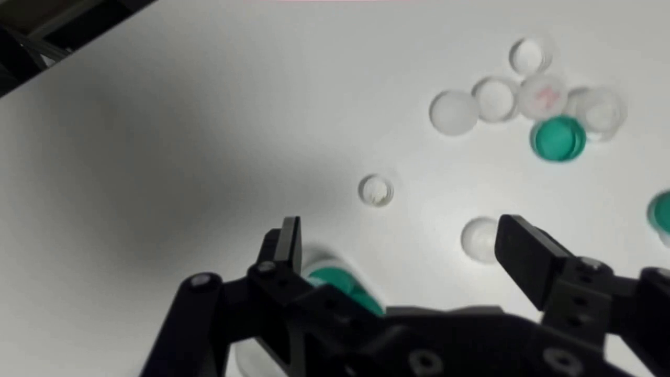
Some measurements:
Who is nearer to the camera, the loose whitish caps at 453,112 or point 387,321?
Looks like point 387,321.
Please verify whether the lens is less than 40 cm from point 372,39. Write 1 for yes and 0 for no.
1
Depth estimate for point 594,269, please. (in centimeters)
It's 11.1 cm away.
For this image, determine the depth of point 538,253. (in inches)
Looks like 5.1 in.
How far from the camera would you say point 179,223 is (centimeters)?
Approximately 32.6 cm.
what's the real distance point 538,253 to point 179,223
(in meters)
Close to 0.289 m.
